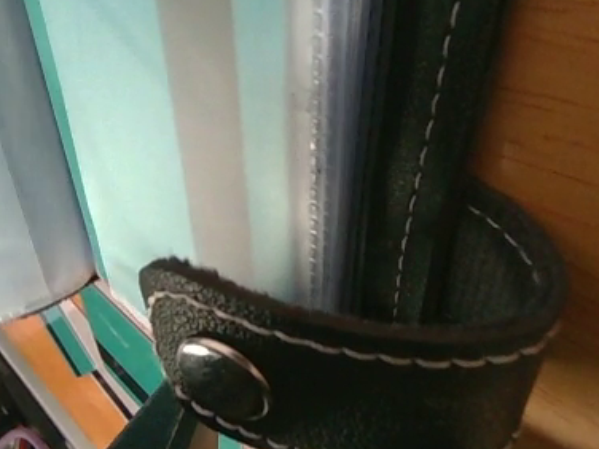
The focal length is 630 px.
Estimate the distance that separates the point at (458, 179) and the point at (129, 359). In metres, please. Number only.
0.164

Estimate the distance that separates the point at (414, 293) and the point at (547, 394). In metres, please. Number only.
0.019

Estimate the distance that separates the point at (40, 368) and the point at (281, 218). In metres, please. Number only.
0.349

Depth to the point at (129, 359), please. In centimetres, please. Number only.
20.3

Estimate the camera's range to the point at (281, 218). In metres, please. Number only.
0.072

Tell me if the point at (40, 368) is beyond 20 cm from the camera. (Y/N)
Y.

